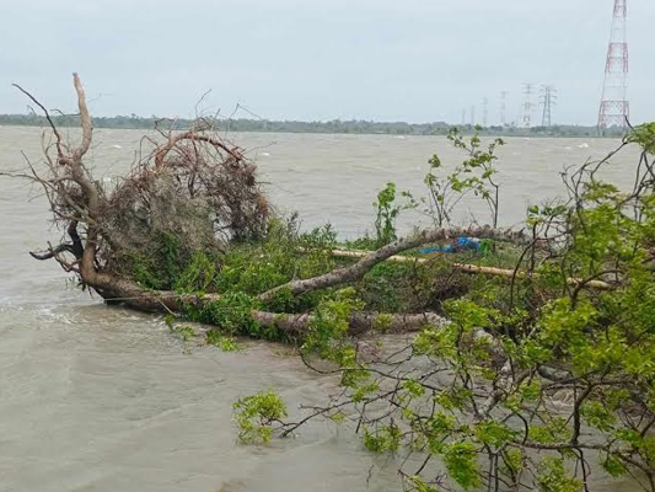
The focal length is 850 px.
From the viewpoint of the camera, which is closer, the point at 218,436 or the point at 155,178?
the point at 218,436

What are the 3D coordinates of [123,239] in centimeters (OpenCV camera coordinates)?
(-224, -7, 938)

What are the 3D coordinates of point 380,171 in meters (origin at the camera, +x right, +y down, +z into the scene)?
(2.07, -2.92, 33.51)

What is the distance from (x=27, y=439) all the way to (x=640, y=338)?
3.96 meters

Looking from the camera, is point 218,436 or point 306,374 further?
point 306,374

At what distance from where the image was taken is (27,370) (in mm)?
7344

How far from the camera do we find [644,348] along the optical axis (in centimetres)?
381

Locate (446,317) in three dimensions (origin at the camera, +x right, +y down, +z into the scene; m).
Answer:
(1.05, 0.63, 7.54)

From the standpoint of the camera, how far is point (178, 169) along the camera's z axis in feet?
33.4

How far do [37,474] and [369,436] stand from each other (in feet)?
6.73

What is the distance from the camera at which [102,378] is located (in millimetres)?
7127

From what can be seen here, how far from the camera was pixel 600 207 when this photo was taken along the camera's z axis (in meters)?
3.64

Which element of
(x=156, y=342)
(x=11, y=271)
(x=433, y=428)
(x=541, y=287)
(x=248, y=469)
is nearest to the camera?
(x=433, y=428)

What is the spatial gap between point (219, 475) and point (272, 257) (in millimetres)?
4136

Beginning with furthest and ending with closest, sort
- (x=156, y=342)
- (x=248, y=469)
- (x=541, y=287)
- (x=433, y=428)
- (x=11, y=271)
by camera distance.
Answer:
(x=11, y=271) → (x=156, y=342) → (x=541, y=287) → (x=248, y=469) → (x=433, y=428)

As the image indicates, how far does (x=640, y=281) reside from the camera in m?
3.76

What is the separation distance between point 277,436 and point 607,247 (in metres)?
2.99

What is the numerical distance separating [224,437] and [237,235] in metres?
5.37

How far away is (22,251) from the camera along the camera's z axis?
14485mm

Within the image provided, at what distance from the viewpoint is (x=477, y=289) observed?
8.33 m

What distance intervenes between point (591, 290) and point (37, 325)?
245 inches

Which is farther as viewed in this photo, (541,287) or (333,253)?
(333,253)

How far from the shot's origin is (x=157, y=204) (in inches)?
372
